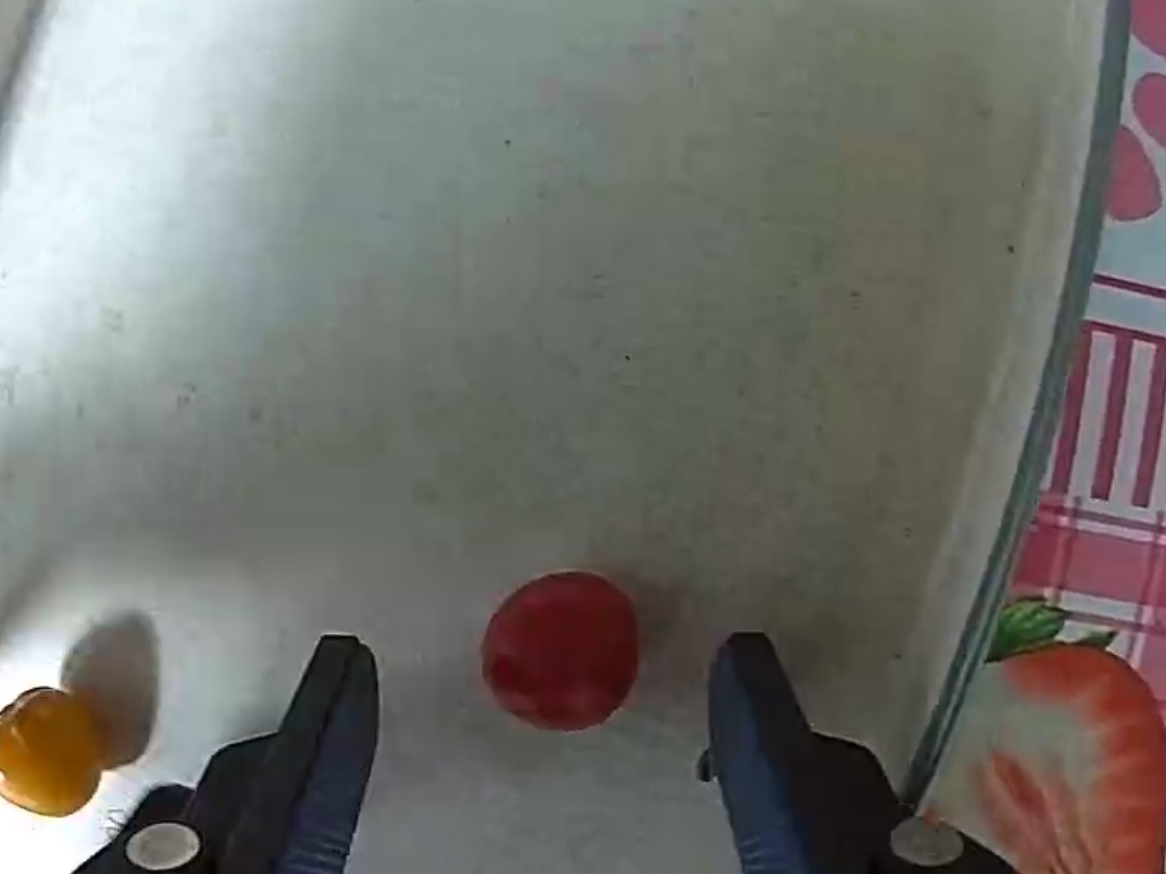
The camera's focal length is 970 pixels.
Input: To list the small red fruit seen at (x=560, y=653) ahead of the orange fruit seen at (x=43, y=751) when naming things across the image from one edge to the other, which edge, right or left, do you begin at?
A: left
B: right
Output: B
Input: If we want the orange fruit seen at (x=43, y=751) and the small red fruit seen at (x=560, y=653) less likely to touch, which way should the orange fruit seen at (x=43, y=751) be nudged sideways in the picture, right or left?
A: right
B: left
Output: B
